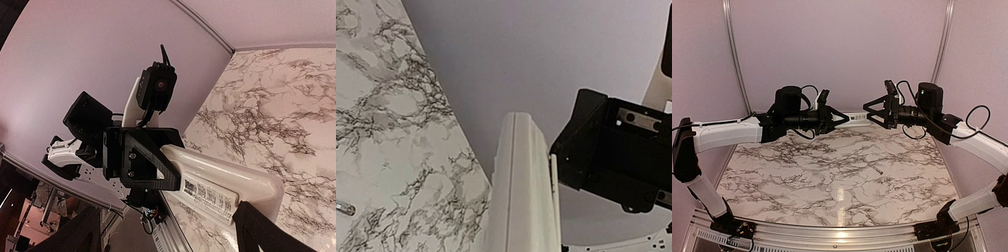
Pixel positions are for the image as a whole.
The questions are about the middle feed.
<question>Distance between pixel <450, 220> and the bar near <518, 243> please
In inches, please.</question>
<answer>19.0 in</answer>
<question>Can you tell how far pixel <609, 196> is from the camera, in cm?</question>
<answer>20.4 cm</answer>
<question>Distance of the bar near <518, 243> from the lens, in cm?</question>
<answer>7.8 cm</answer>
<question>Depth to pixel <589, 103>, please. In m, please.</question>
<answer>0.187 m</answer>
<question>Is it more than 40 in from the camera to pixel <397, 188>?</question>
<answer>No</answer>
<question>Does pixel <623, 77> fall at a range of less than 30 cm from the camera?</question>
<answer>No</answer>
